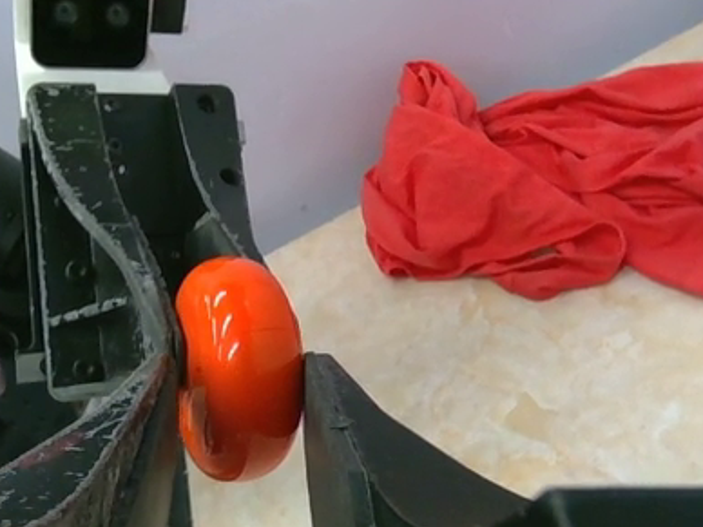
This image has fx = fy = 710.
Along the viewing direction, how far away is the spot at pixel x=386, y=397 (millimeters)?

roughly 523 millimeters

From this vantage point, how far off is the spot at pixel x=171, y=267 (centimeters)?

roughly 22.9 centimeters

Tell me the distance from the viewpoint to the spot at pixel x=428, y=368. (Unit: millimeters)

roughly 528 millimeters

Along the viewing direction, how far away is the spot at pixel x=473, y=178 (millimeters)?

roughly 577 millimeters

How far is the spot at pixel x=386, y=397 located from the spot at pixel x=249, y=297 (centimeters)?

roughly 39.4 centimeters

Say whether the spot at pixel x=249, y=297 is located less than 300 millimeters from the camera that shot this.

yes

